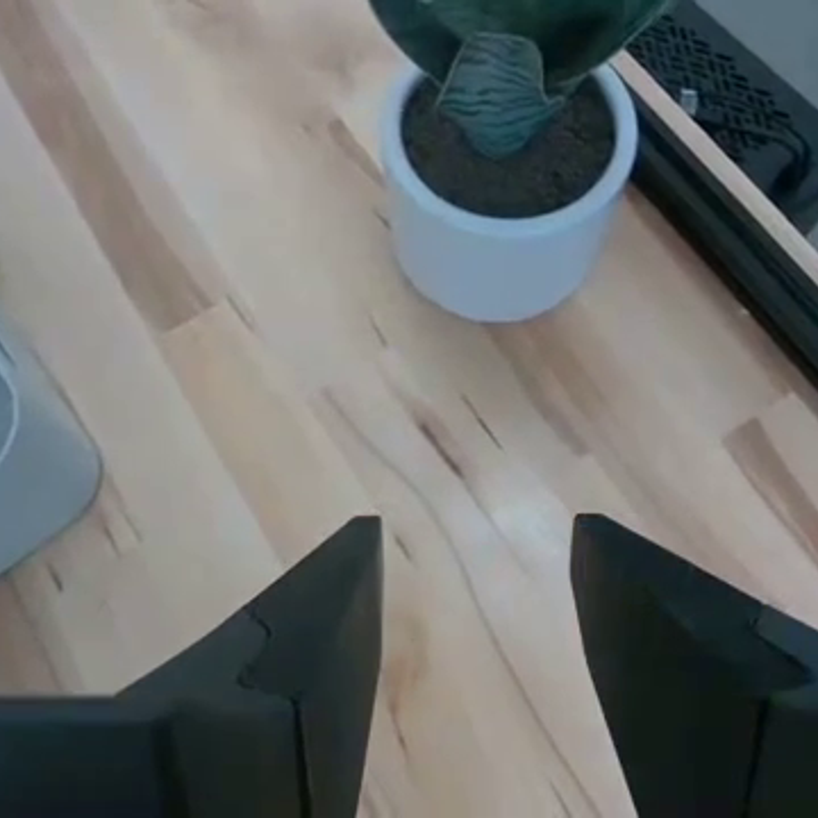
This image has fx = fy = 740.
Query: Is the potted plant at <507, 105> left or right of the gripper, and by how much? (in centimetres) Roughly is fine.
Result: 2 centimeters to the right
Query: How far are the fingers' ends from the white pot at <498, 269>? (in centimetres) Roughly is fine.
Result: 19 centimeters
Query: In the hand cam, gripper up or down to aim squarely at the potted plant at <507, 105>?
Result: up
